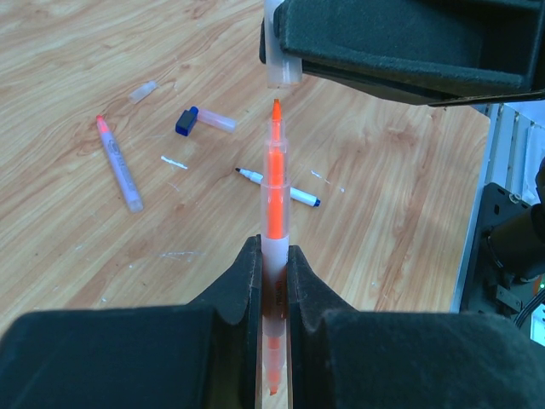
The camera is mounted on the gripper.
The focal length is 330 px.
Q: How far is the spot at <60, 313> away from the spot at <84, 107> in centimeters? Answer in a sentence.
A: Measured point to point, the spot at <60, 313> and the spot at <84, 107> are 33.5 centimeters apart.
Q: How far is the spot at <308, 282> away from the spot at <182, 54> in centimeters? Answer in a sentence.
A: Measured point to point, the spot at <308, 282> and the spot at <182, 54> are 37.0 centimeters apart.
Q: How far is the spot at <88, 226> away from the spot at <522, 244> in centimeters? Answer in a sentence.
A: Measured point to point, the spot at <88, 226> and the spot at <522, 244> are 38.9 centimeters apart.
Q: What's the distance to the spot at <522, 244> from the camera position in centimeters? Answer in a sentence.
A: The depth of the spot at <522, 244> is 31.8 centimeters.
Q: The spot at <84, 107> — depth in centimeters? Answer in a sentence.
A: The camera is separated from the spot at <84, 107> by 31.0 centimeters.
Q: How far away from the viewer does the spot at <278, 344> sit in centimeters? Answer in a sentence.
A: The camera sees the spot at <278, 344> at a depth of 13.3 centimeters.
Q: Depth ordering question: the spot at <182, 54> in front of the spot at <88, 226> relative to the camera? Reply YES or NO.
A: NO
